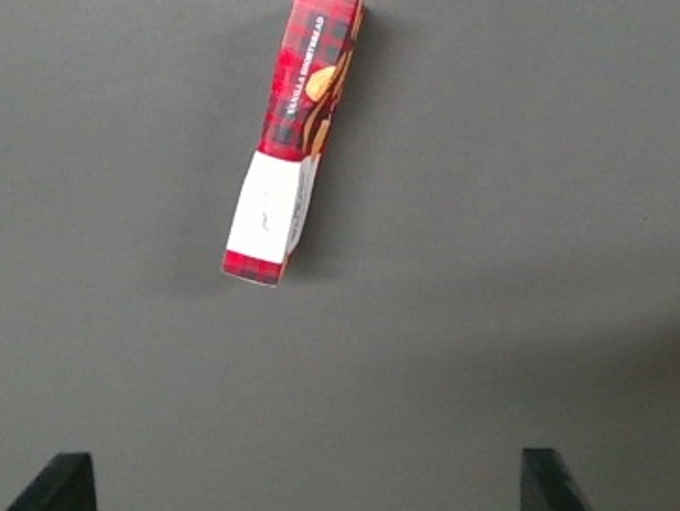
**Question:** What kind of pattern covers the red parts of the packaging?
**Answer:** The red parts have a dark plaid, or tartan, pattern.

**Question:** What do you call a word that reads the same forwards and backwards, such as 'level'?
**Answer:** A word that reads the same in both directions is called a palindrome.

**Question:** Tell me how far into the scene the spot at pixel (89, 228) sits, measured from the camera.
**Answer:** 24.3 in

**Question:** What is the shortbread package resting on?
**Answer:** It is resting on a plain grey surface.

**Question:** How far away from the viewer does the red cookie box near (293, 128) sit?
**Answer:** 19.1 in

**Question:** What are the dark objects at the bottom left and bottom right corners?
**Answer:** The gripper's fingers

